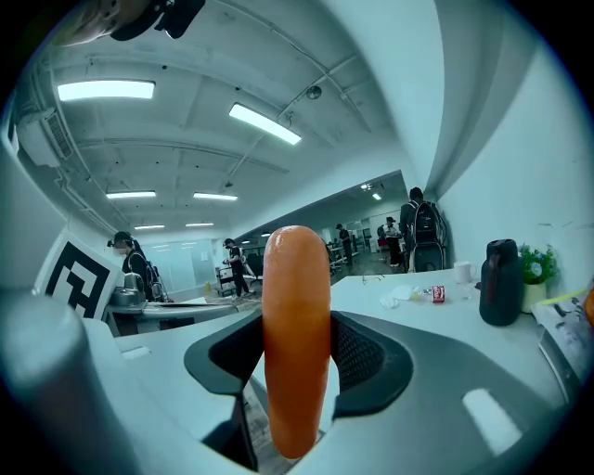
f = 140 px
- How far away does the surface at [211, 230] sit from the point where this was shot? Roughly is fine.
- 533 cm
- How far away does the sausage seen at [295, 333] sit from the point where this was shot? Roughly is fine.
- 8 cm
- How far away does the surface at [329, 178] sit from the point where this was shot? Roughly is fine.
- 299 cm
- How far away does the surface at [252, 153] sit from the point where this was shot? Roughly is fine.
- 275 cm
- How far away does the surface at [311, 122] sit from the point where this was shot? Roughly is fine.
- 204 cm
